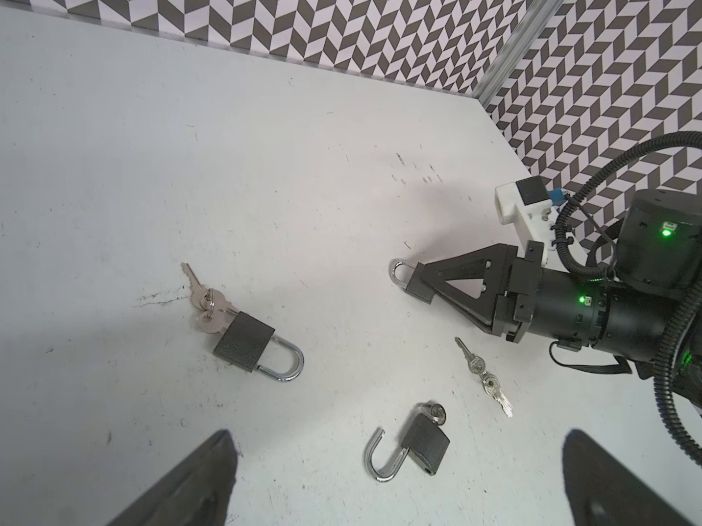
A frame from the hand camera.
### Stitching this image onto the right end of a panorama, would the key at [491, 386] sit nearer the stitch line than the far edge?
no

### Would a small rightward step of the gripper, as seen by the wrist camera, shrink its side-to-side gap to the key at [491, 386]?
yes

